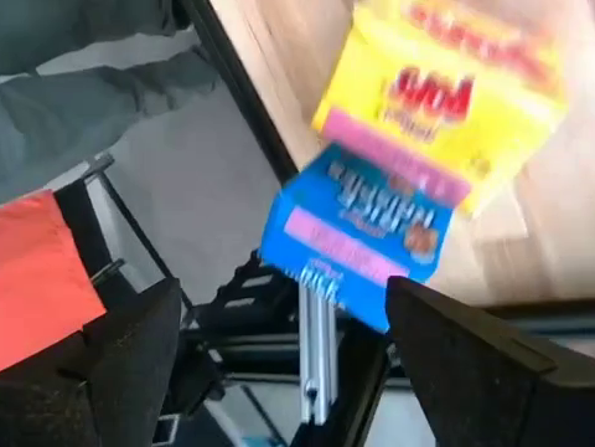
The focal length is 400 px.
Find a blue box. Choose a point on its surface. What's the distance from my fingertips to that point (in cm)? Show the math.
Where the fingertips would meet: at (287, 293), depth ≈ 10.9 cm
Blue box: at (356, 230), depth ≈ 17.5 cm
Ahead = object depth − fingertip depth = 17.5 − 10.9 = 6.6 cm
Right of the fingertips ≈ 3.7 cm
Down from the fingertips ≈ -1.6 cm
Distance = √(ahead² + right² + down²) = √(6.6² + 3.7² + (-1.6)²) = 7.7 cm
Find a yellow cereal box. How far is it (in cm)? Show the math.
Position in the image: (444, 104)
Edge pixels: (339, 61), (545, 140)
Span in the image = √((545 − 339)² + (140 − 61)²) = 221 px
Physical span ≈ 6.6 cm
Distance = focal length × physical span ÷ span in the image = 400 × 6.6 ÷ 221 = 11.9 cm
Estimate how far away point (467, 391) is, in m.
0.072
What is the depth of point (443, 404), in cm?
8.0
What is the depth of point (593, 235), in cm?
22.8
